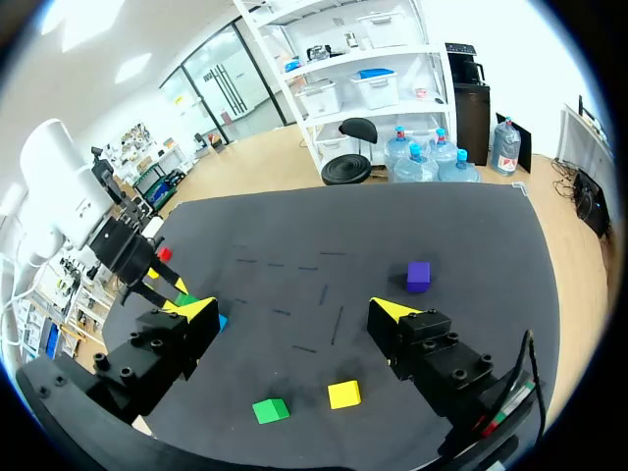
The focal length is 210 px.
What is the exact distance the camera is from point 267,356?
0.26 m

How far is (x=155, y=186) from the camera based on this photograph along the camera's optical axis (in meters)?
3.14

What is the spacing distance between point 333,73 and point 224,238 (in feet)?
5.31

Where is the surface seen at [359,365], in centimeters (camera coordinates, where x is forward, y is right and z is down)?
(20.9, 7.4, 17.0)

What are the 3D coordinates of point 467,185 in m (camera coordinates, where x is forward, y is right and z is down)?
(0.311, 0.337, -0.085)

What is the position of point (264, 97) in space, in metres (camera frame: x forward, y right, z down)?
(2.983, -0.604, -2.215)

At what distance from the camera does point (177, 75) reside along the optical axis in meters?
2.73

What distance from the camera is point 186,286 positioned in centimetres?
43.1

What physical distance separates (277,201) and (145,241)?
0.33 m

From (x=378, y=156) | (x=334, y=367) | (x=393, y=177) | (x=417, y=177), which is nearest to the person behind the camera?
(x=334, y=367)

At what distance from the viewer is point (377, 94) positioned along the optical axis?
1049 millimetres

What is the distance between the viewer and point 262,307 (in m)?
0.32

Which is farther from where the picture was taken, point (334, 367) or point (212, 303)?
point (334, 367)

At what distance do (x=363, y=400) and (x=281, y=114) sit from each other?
12.027 feet

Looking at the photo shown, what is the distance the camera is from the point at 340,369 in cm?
21.4

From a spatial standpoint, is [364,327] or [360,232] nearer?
[364,327]

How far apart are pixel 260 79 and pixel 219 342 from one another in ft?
11.84

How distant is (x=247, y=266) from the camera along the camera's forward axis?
40.0cm

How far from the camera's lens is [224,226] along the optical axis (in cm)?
53.2

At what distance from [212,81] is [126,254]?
4036 mm

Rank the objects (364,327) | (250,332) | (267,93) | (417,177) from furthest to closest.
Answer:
(267,93)
(417,177)
(250,332)
(364,327)

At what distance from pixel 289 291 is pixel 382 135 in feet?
4.87

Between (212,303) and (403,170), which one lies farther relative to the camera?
(403,170)
